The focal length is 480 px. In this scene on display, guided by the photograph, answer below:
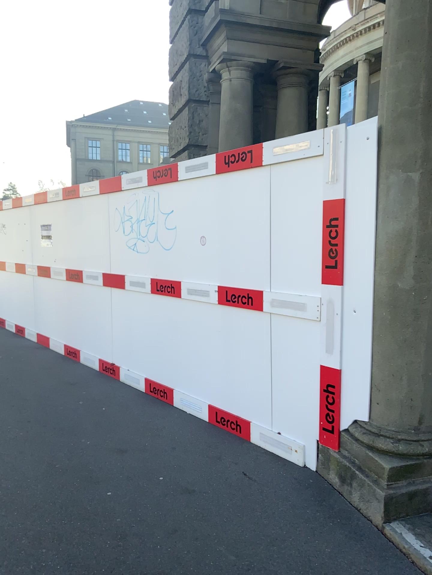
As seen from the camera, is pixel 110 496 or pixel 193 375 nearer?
pixel 110 496

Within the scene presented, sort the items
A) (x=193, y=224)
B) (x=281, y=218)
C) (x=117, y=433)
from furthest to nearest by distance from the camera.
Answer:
(x=193, y=224) > (x=117, y=433) > (x=281, y=218)

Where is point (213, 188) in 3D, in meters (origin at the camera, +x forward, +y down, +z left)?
(3.66, -0.71, 0.01)

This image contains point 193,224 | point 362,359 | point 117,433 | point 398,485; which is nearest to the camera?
point 398,485

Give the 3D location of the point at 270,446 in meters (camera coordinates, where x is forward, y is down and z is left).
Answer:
(3.37, 1.17, -0.39)

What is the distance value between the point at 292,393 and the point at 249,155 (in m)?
1.65

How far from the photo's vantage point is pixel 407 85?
8.02ft

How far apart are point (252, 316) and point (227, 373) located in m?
0.56

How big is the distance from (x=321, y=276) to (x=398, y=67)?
47.0 inches

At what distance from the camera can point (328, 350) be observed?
2893mm

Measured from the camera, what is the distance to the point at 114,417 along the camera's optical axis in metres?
3.95

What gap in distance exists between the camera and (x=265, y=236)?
10.7 feet

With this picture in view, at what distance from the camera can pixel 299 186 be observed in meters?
3.05

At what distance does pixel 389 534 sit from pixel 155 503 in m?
1.25

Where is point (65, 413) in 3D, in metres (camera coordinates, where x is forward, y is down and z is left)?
(4.03, 1.12, 1.26)

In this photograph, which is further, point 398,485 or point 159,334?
point 159,334

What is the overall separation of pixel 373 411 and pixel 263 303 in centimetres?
102

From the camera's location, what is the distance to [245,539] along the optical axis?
2.37 metres

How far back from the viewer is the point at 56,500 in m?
2.72

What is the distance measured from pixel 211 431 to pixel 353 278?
175 centimetres

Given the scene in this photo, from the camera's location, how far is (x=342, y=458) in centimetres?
277

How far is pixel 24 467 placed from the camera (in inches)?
123

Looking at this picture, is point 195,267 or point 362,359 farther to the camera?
point 195,267
